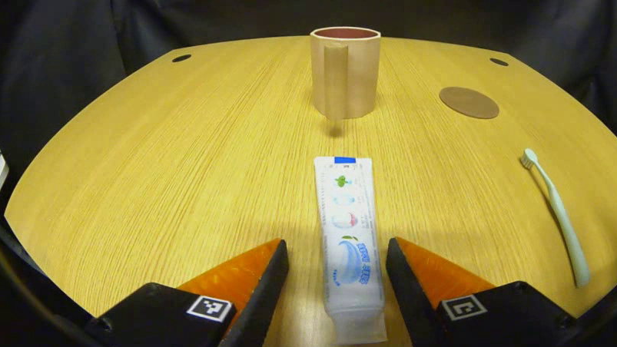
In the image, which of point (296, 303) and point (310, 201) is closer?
point (296, 303)

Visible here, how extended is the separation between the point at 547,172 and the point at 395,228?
0.20 m

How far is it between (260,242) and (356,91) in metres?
0.19

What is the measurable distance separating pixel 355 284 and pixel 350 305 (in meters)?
0.01

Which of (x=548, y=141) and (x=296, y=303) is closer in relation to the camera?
(x=296, y=303)

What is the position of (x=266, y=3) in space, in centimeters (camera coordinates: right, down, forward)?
(-12.8, -48.5, 48.1)

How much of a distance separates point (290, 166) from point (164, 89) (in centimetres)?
33.9

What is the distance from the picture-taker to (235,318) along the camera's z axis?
80mm

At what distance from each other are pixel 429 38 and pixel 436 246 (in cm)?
62.0

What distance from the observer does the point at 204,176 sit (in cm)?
21.6

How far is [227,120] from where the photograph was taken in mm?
280

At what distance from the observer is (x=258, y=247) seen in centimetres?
14.4

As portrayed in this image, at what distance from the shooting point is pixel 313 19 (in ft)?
1.67

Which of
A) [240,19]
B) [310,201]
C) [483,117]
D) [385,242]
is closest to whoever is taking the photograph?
[385,242]

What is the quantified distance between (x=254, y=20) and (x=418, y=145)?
583mm

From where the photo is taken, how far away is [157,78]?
42.8cm

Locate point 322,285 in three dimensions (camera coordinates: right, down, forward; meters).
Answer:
(0.007, 0.083, 0.143)

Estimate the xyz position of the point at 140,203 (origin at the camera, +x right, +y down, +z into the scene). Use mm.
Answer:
(-161, 38, 193)

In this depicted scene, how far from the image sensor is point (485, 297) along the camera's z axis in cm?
6.7

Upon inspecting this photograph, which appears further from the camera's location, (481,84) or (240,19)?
(240,19)

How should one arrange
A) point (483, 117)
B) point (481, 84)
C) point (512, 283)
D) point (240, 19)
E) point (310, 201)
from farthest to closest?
point (240, 19), point (481, 84), point (483, 117), point (310, 201), point (512, 283)

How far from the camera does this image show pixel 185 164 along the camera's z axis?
22.8cm

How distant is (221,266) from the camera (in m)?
0.12
